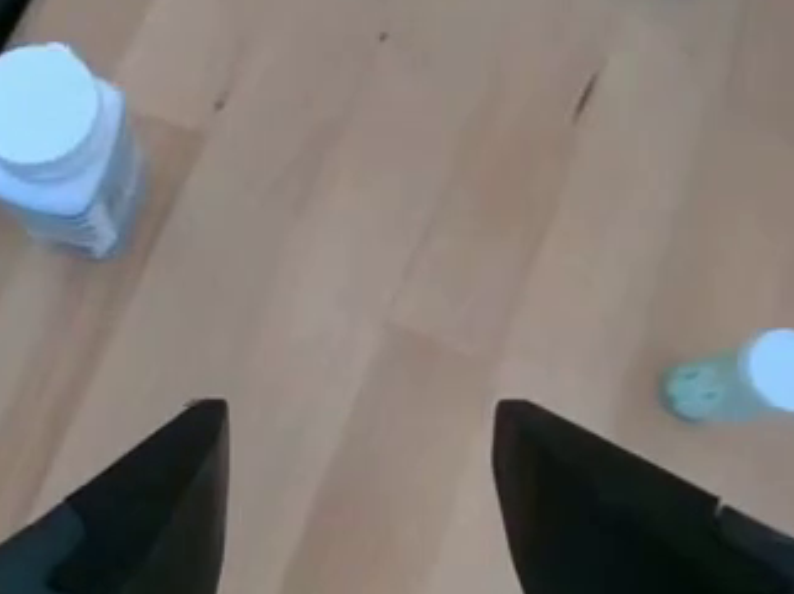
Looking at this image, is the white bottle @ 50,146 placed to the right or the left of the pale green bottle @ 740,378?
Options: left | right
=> left
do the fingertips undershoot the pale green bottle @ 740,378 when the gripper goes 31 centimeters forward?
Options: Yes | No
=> No
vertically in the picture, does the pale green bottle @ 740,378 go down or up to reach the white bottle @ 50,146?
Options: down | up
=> up
